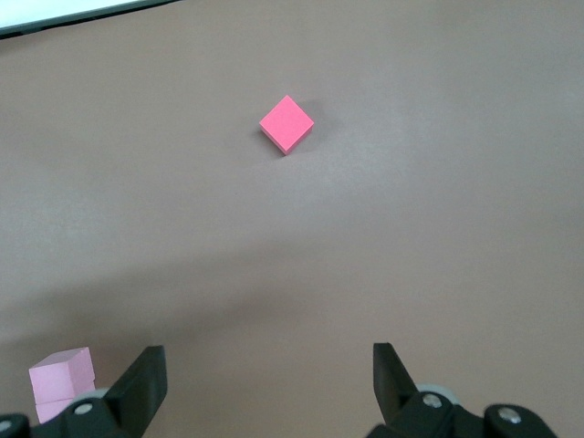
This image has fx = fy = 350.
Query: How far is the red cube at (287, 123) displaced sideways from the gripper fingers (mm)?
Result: right 5 mm
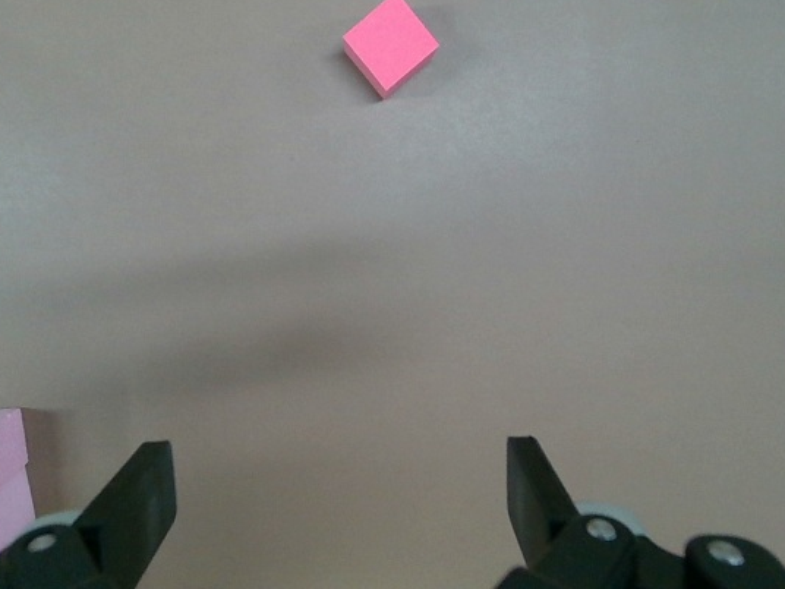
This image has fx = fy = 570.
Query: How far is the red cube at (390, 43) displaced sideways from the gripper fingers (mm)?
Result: right 22 mm
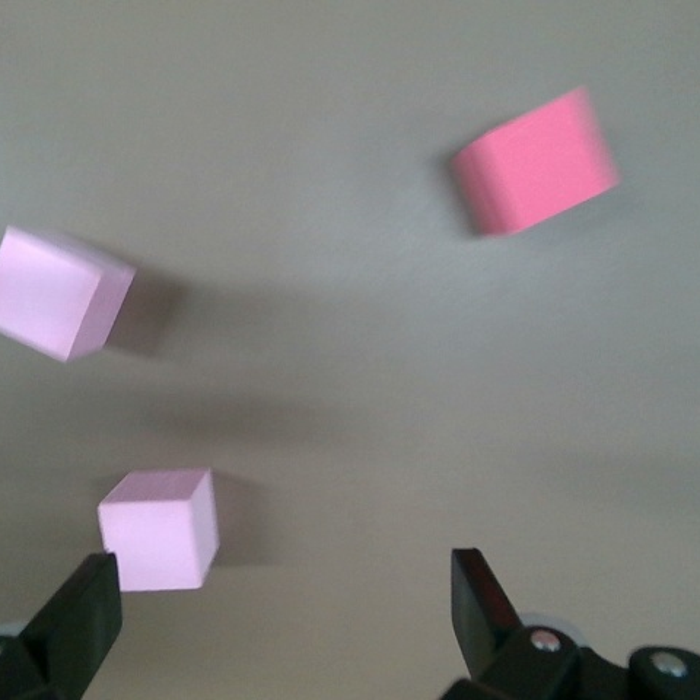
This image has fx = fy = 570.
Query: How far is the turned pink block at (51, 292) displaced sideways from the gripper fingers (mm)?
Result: left 157 mm
